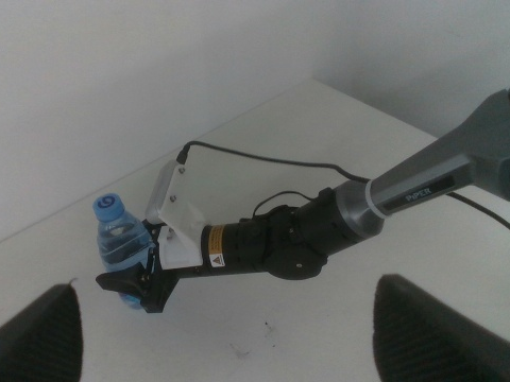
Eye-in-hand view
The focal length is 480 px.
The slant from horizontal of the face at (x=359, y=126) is 0 deg.
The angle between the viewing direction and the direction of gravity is 45 deg.
